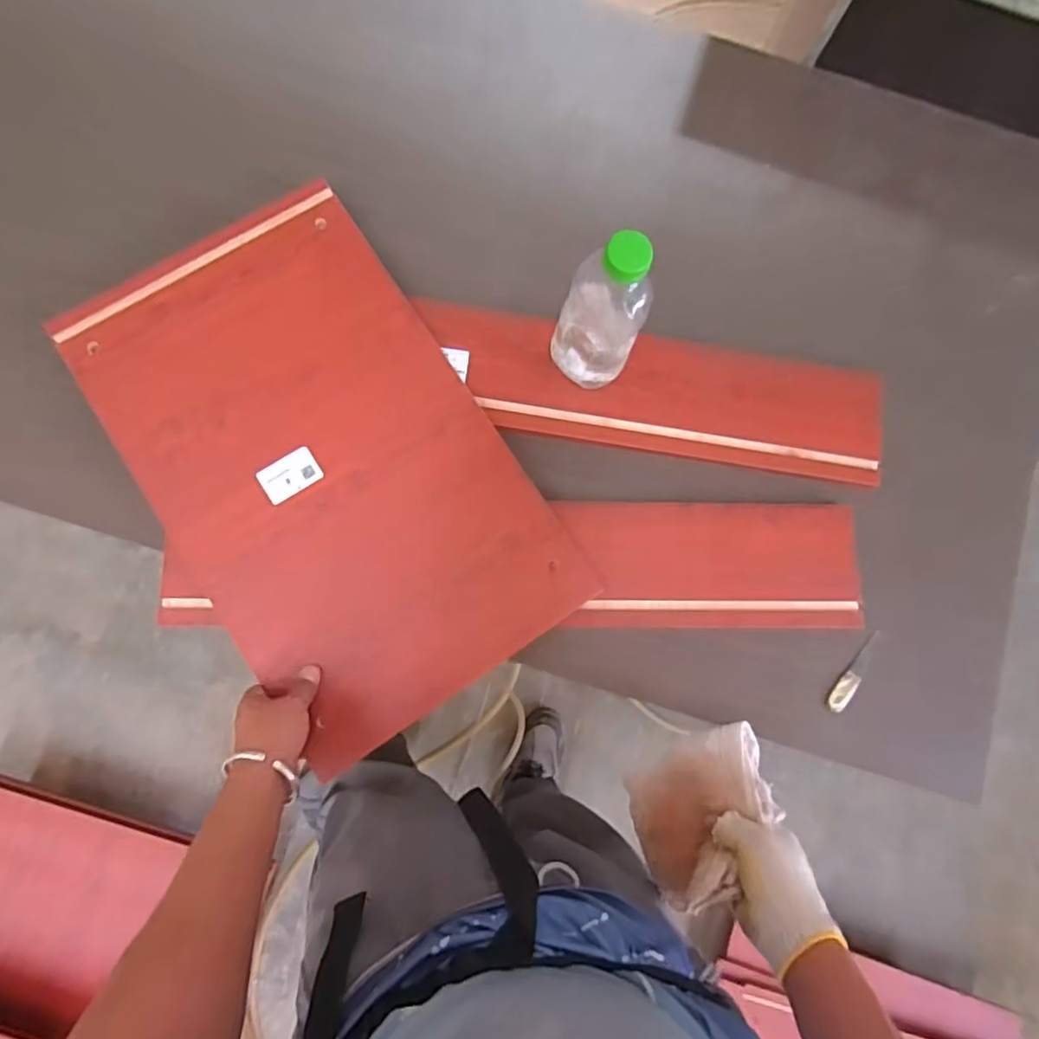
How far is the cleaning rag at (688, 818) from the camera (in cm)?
60.3
